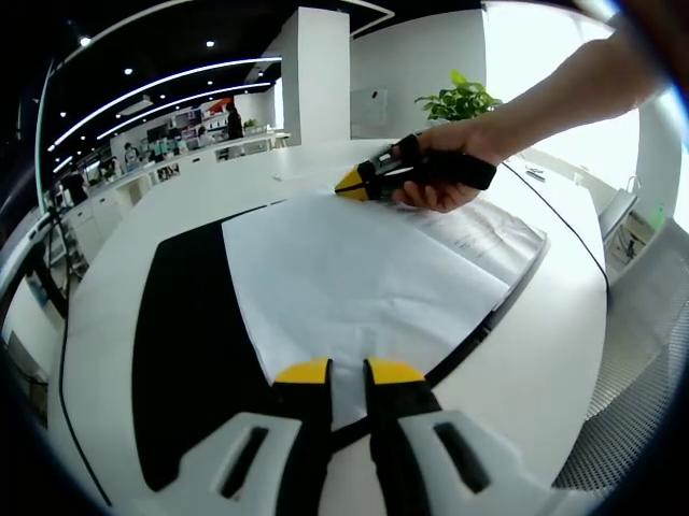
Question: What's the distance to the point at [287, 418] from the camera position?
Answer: 0.059 m.

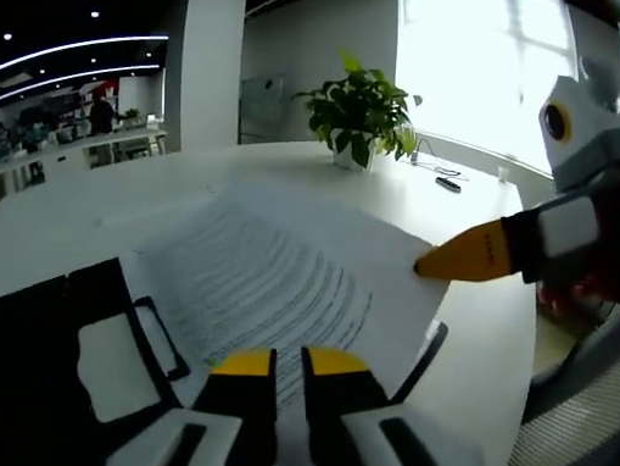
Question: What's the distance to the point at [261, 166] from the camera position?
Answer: 0.736 m.

